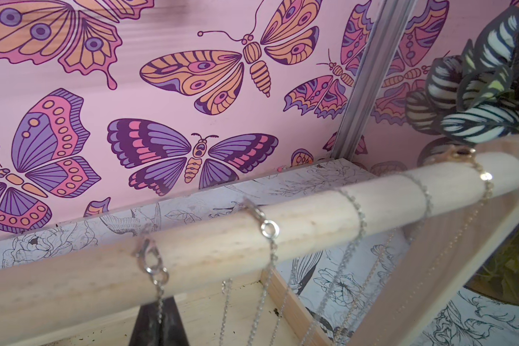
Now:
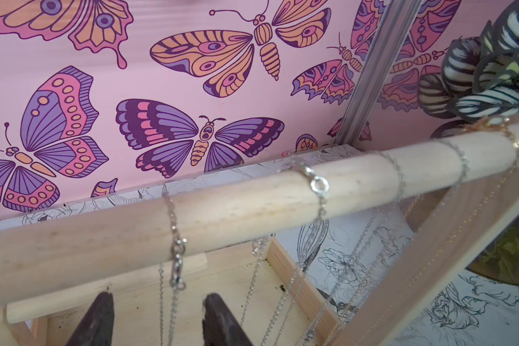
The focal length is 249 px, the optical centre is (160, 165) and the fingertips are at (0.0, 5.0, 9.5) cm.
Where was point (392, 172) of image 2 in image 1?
[351, 211]
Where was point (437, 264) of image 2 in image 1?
[420, 295]
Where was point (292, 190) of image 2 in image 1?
[240, 235]
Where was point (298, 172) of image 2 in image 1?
[250, 214]
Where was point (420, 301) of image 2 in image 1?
[409, 333]
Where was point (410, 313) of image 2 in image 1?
[400, 345]
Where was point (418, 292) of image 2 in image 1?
[407, 323]
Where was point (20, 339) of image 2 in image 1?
out of view
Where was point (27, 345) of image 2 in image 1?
out of view
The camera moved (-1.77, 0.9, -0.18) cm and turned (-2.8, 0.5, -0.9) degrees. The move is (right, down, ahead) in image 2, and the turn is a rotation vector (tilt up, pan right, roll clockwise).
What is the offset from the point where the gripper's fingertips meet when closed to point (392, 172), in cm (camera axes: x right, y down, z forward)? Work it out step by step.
Match in image 1: (351, 211)
Lens distortion: small
With the camera's turn undone = (351, 211) rotated by (2.8, -0.5, 0.9) degrees = (345, 201)
Disparity in x = 345 - 392 = -47 px
Pixels from centre = 345 - 160 = 185 px
Depth = (focal length · move right - pixels from centre · move ahead) / disparity = (249 · (-1.77) - 185 · (-0.18)) / (-47) = (-440.73 - (-33.3)) / (-47) = -407.43 / (-47) = 8.7 cm
Right of the camera = (x - centre x) · depth / focal length = (392 - 160) · 8.7 / 249 = 8.1 cm
Down from the camera = (y - centre y) · depth / focal length = (172 - 165) · 8.7 / 249 = 0.2 cm
From the fingertips = (right, down, depth) - fingertips = (8.1, 0.2, 8.7) - (0.0, 5.0, 9.5) = (8.1, -4.8, -0.8) cm
Would closing now pinch that exact spot? no
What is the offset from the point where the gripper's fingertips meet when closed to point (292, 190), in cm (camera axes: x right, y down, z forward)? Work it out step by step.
Match in image 1: (240, 235)
Lens distortion: small
With the camera's turn undone = (240, 235) rotated by (2.8, -0.5, 0.9) degrees = (236, 223)
Disparity in x = 236 - 292 = -56 px
Pixels from centre = 236 - 160 = 76 px
Depth = (focal length · move right - pixels from centre · move ahead) / disparity = (249 · (-1.77) - 76 · (-0.18)) / (-56) = (-440.73 - (-13.68)) / (-56) = -427.05 / (-56) = 7.6 cm
Right of the camera = (x - centre x) · depth / focal length = (292 - 160) · 7.6 / 249 = 4.0 cm
Down from the camera = (y - centre y) · depth / focal length = (190 - 165) · 7.6 / 249 = 0.8 cm
From the fingertips = (right, down, depth) - fingertips = (4.0, 0.8, 7.6) - (0.0, 5.0, 9.5) = (4.0, -4.2, -1.9) cm
Would closing now pinch that exact spot? no
